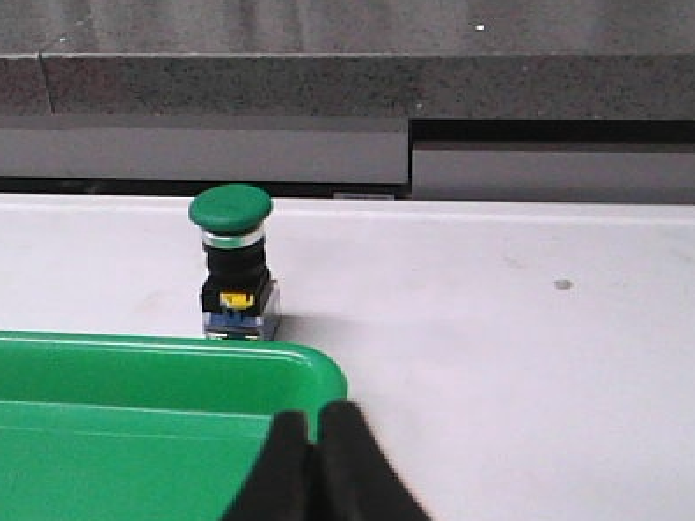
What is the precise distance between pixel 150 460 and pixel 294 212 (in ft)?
0.723

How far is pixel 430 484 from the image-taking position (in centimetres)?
34.5

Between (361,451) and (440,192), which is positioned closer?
(361,451)

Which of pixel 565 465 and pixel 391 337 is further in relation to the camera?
pixel 391 337

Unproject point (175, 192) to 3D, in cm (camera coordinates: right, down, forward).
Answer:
(-11.6, -4.6, 57.7)

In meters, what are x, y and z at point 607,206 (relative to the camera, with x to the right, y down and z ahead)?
(0.156, -0.033, 0.531)

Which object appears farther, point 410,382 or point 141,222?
point 141,222

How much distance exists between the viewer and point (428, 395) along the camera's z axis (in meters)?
0.391

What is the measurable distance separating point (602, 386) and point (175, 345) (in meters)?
0.190

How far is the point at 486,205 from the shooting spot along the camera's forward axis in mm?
539

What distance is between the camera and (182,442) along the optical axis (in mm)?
368

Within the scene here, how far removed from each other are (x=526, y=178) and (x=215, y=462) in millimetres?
282

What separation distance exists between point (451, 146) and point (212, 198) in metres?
0.195

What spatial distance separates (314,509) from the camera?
0.291 feet

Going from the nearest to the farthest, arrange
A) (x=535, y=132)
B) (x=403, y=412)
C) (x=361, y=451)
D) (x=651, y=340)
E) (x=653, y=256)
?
(x=361, y=451) < (x=403, y=412) < (x=651, y=340) < (x=653, y=256) < (x=535, y=132)

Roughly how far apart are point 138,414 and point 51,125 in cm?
25.1

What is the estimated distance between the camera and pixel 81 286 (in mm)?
478

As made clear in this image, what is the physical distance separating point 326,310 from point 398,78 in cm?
14.5

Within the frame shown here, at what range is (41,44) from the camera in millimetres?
536

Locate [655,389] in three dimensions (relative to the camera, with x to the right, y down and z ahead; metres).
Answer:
(0.135, 0.057, 0.391)

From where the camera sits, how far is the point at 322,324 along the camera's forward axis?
0.440 metres

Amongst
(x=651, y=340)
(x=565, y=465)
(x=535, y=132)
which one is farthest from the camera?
(x=535, y=132)

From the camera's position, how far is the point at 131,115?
54.0 centimetres
